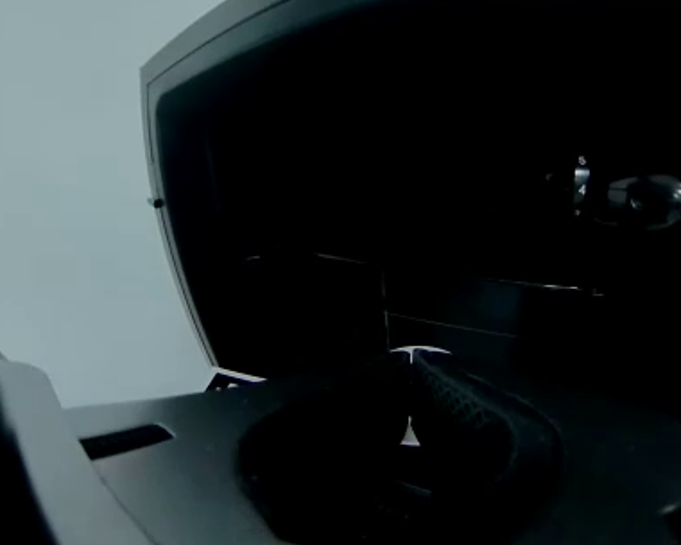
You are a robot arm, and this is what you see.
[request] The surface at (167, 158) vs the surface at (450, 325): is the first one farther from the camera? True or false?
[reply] False
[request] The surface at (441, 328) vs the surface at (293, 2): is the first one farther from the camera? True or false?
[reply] True
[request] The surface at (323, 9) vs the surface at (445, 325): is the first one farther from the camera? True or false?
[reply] False
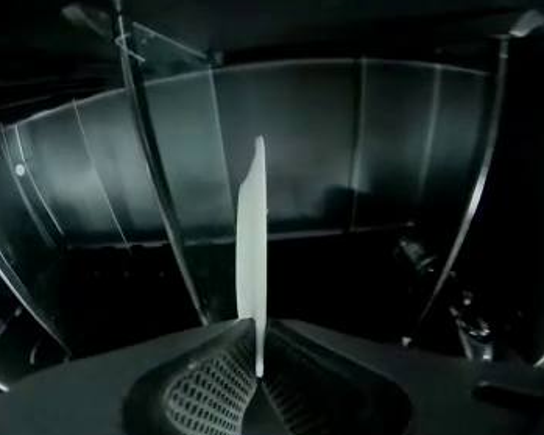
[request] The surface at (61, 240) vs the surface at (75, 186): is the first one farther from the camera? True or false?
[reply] True
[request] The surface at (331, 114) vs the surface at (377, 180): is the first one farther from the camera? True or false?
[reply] False
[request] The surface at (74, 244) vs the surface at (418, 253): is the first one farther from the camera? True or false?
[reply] True
